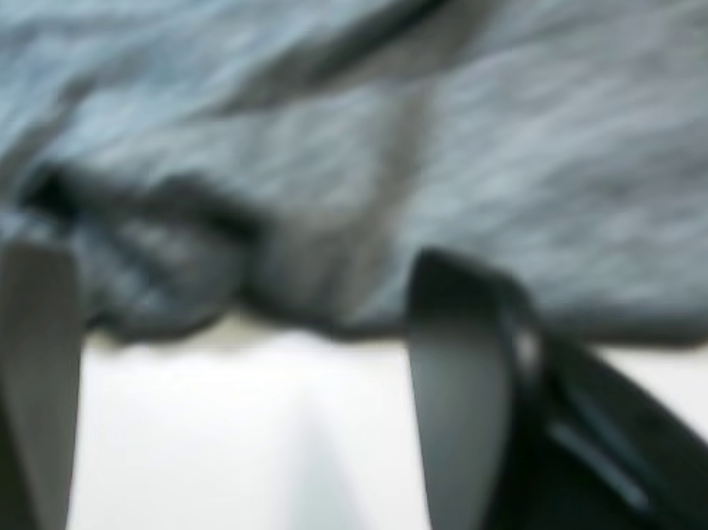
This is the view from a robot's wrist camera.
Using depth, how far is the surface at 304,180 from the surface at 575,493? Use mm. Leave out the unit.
111
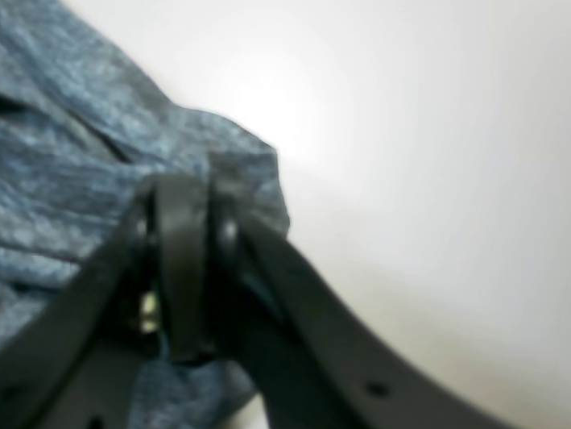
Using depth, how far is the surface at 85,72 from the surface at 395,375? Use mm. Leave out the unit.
131
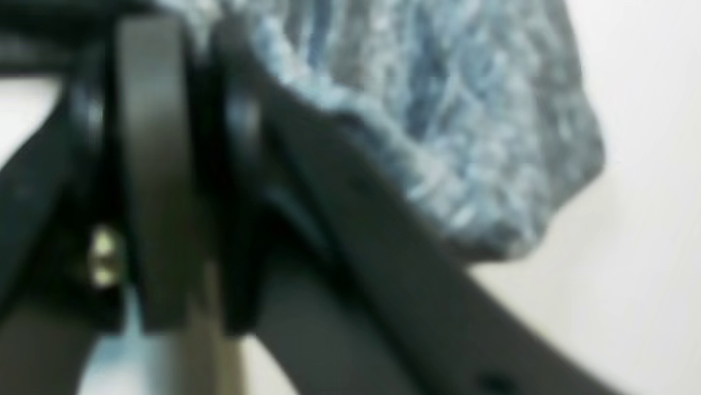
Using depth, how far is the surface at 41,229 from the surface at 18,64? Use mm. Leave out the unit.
44
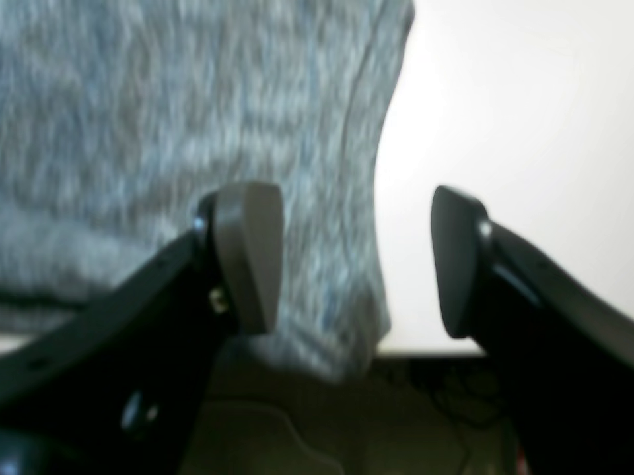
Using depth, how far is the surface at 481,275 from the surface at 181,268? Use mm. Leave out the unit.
65
